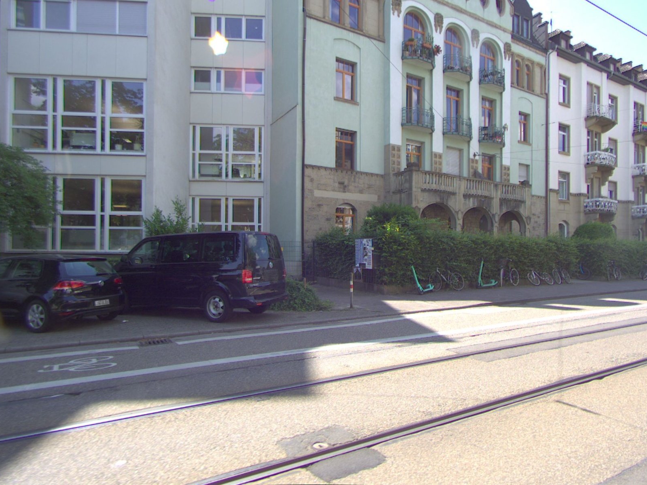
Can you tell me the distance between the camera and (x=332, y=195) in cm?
1975

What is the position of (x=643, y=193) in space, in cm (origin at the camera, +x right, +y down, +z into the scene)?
(2929, -431, 3690)

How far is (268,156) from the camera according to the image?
70.0 feet

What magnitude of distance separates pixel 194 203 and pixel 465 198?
14.6 meters

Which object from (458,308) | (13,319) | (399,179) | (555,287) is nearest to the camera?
(13,319)

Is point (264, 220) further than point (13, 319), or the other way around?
point (264, 220)

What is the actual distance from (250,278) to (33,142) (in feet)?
42.6

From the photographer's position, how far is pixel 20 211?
12287mm

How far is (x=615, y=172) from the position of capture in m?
35.1

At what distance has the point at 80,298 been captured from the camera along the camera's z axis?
25.5 feet

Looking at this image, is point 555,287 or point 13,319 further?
point 555,287

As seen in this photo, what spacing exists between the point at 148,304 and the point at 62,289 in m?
3.64

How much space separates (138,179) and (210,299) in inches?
356

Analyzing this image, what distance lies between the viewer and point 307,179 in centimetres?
1902

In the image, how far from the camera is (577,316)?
9.12m

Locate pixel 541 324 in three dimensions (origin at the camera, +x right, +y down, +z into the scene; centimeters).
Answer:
(439, 158, 806)

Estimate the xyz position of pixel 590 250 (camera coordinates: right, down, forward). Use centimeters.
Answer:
(1428, 41, 2147)

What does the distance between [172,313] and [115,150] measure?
9.05 m

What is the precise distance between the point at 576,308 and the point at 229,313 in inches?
350

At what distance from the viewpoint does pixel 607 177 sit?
34.5m

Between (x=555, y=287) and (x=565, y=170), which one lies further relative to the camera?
(x=565, y=170)

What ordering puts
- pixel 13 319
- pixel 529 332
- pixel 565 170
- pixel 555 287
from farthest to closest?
1. pixel 565 170
2. pixel 555 287
3. pixel 13 319
4. pixel 529 332

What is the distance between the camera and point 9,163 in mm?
12192
